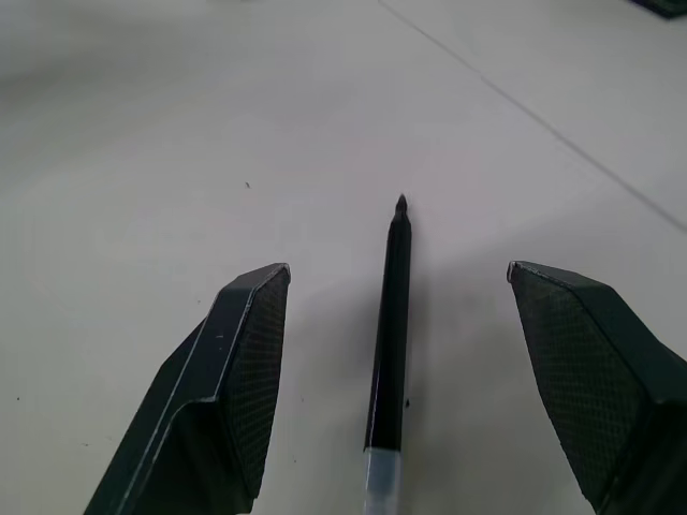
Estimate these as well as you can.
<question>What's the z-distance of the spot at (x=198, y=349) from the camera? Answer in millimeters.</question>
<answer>65 mm.</answer>
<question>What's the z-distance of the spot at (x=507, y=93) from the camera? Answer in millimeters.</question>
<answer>234 mm.</answer>
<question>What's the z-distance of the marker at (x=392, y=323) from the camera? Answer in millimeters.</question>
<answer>134 mm.</answer>
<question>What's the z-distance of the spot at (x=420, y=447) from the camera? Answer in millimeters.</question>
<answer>115 mm.</answer>
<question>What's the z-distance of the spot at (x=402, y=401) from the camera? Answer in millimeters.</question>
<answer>121 mm.</answer>
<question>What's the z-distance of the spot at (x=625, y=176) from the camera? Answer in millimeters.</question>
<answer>192 mm.</answer>
